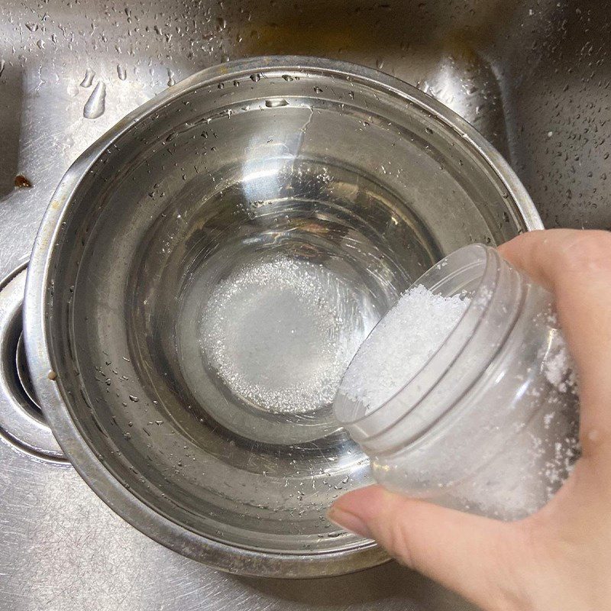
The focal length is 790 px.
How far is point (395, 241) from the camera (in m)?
0.41
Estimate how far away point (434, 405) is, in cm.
24.3
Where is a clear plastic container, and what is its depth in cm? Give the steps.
Position in the image: (478, 400)
Edge pixels: (448, 505), (515, 269)
Size in the image = √((515 - 448)² + (505 - 269)²) = 245 px
Real size ≈ 7.6 cm
Depth = focal length × real size / size in the image = 790 × 7.6 / 245 = 24.5 cm
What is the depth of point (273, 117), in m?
0.39
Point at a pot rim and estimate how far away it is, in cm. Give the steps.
Position in the image: (43, 338)
Edge pixels: (130, 522), (314, 59)
Size in the image = √((314 - 130)² + (522 - 59)²) = 498 px
Real size ≈ 19.7 cm
Depth = focal length × real size / size in the image = 790 × 19.7 / 498 = 31.3 cm
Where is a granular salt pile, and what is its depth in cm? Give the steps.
Position in the image: (401, 346)
Edge pixels: (352, 399), (454, 295)
Size in the image = √((454 - 352)² + (399 - 295)²) = 146 px
Real size ≈ 5.1 cm
Depth = focal length × real size / size in the image = 790 × 5.1 / 146 = 27.6 cm
